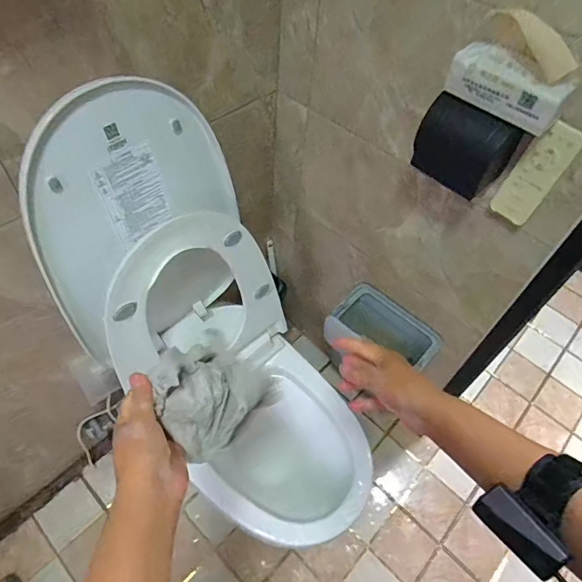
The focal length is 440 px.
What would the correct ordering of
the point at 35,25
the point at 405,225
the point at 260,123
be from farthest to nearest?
the point at 260,123
the point at 405,225
the point at 35,25

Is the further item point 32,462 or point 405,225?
point 32,462

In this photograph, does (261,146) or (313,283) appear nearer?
(261,146)

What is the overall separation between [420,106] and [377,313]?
543 mm

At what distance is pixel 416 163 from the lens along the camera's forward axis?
0.74m

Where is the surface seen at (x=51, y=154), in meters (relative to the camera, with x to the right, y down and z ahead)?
(-0.341, -0.194, 0.623)

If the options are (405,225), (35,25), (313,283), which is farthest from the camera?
(313,283)

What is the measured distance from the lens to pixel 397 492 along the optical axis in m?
1.32

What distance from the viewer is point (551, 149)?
2.112 ft

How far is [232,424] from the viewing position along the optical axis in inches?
19.40

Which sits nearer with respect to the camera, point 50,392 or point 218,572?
point 50,392

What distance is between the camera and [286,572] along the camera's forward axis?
1188 mm

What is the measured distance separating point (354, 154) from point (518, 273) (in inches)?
16.56

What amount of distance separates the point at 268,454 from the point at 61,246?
2.437 ft

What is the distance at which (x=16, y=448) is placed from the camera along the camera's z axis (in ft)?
3.48

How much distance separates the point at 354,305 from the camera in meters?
1.18

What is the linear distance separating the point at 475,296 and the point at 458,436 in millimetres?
560

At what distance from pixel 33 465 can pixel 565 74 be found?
53.64 inches

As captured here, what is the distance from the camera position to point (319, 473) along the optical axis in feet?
3.75

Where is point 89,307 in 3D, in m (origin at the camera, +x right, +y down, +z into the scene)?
(-0.360, 0.029, 0.780)

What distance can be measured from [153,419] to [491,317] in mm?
773

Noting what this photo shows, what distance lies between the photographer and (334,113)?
940 millimetres

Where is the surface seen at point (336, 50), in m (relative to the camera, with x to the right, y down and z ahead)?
(0.088, -0.468, 0.851)
